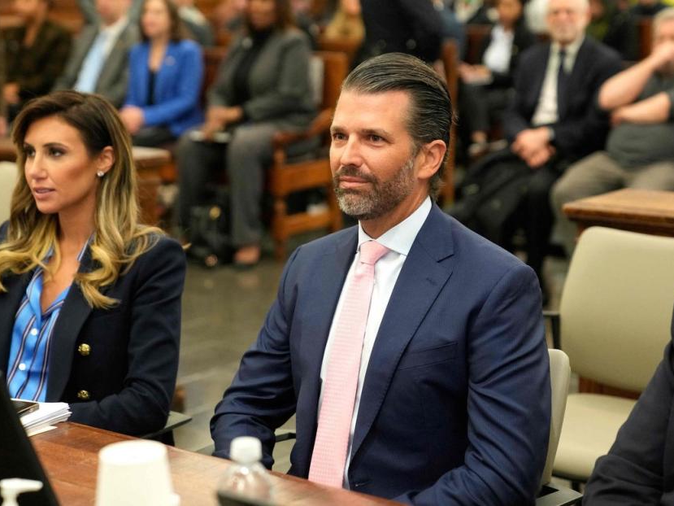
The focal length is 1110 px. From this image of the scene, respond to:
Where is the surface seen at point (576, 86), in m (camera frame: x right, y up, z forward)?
(1.18, 0.82, 5.47)

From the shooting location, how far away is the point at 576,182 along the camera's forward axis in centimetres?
525

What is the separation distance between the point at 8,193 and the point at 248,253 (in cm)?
256

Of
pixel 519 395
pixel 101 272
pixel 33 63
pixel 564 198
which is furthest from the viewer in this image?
pixel 33 63

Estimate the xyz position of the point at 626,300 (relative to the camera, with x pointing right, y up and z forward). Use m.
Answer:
(0.78, -0.13, 3.00)

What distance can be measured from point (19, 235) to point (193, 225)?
369 cm

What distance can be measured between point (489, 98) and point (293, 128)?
1974mm

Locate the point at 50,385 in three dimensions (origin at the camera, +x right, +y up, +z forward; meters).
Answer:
(-0.66, -0.31, 2.56)

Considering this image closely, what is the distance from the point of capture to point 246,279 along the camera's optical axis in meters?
6.06

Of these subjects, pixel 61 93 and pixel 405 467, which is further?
pixel 61 93

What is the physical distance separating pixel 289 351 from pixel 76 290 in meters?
0.64

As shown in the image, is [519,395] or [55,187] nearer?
[519,395]

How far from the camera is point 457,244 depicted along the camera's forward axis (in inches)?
82.8

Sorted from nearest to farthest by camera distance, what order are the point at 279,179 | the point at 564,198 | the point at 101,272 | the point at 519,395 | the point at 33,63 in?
1. the point at 519,395
2. the point at 101,272
3. the point at 564,198
4. the point at 279,179
5. the point at 33,63

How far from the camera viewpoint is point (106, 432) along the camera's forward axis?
2038 millimetres

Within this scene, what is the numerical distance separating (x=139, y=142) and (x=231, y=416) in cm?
474

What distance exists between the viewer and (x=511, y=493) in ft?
6.34

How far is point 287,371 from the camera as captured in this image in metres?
2.25

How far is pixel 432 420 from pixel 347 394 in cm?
17

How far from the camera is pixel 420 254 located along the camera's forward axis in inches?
82.8

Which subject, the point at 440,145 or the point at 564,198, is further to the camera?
the point at 564,198

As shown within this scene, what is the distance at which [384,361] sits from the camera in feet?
6.66

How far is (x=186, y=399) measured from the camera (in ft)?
13.7
